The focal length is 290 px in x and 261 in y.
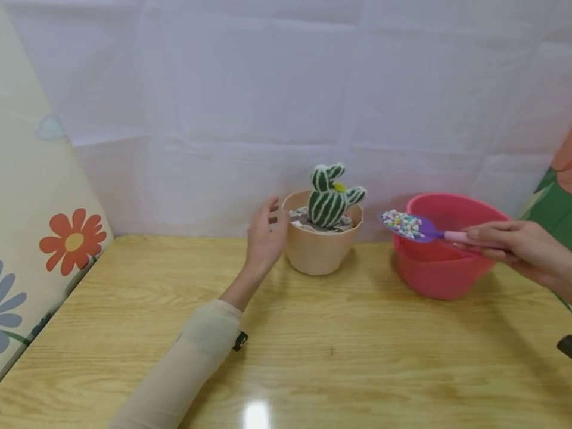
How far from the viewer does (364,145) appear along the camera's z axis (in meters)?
0.597

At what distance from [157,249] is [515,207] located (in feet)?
2.872

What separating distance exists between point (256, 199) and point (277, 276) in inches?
7.61

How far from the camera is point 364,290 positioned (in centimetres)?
61.3

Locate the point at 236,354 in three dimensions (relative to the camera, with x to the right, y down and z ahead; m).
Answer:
(-0.081, 0.254, 0.481)

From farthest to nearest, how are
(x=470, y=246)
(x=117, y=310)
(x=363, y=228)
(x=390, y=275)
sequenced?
(x=363, y=228) → (x=390, y=275) → (x=117, y=310) → (x=470, y=246)

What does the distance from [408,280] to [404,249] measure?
0.272 ft

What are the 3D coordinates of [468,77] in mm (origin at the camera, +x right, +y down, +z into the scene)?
(330, -272, 510)

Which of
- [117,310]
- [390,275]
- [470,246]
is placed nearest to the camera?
[470,246]

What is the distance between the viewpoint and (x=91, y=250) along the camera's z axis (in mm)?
651

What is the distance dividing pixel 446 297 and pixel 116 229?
29.69 inches

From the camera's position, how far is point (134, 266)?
64.3 cm

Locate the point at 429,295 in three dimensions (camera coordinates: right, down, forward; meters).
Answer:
(0.306, 0.191, 0.605)

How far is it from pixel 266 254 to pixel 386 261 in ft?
1.163

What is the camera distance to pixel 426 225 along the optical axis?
0.500 meters

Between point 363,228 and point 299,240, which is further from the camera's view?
point 363,228

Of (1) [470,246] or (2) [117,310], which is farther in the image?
(2) [117,310]

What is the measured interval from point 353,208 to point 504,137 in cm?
34.9

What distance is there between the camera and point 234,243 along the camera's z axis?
2.292ft

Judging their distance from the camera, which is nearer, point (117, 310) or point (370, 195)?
point (117, 310)

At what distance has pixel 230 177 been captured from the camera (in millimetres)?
636

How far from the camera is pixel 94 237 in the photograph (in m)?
0.648

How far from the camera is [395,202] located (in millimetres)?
690
